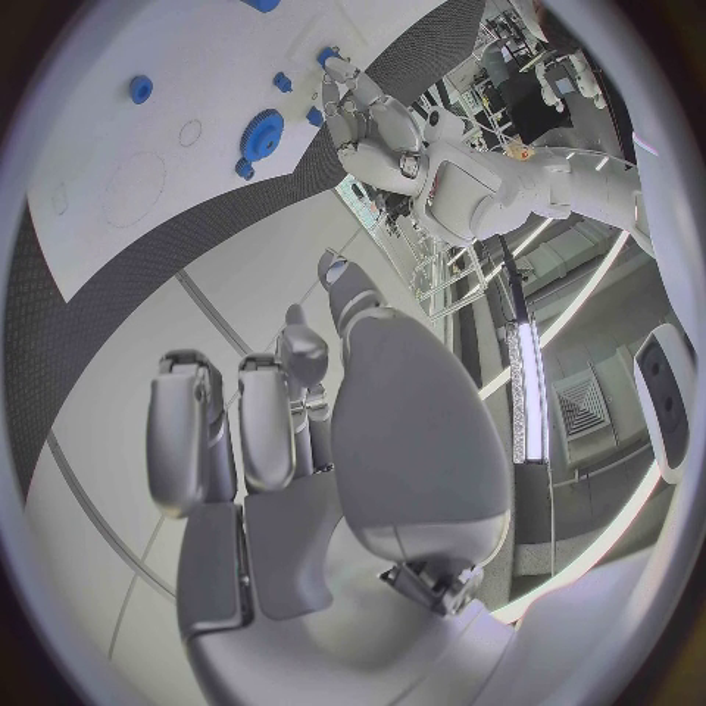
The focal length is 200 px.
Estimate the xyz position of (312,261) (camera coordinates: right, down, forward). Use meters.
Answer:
(-0.203, -0.433, 1.117)

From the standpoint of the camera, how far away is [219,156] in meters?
0.156

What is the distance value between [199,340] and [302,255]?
664mm

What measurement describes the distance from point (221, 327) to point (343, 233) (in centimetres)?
92.6

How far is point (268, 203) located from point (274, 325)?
0.614 m

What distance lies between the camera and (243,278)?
0.872m

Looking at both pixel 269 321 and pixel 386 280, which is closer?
pixel 269 321

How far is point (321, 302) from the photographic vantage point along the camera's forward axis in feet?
3.602

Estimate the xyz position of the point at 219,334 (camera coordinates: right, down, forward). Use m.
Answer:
(-0.555, -0.064, 0.765)

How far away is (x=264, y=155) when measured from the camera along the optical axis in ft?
0.633

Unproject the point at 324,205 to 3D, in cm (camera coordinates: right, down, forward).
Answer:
(-15.2, -79.6, 119.6)

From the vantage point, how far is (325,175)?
0.509 m

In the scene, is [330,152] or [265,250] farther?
[265,250]

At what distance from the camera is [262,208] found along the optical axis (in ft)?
1.218

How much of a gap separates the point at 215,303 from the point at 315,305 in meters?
0.519

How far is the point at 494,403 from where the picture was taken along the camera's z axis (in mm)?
2053

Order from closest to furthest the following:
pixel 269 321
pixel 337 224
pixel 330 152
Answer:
pixel 330 152 → pixel 269 321 → pixel 337 224

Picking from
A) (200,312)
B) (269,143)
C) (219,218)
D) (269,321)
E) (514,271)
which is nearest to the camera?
(269,143)

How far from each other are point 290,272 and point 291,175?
704mm

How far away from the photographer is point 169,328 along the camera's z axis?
631mm

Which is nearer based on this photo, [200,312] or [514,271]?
[514,271]

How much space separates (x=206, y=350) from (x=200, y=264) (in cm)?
34.0

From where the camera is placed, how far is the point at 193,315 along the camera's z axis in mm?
703
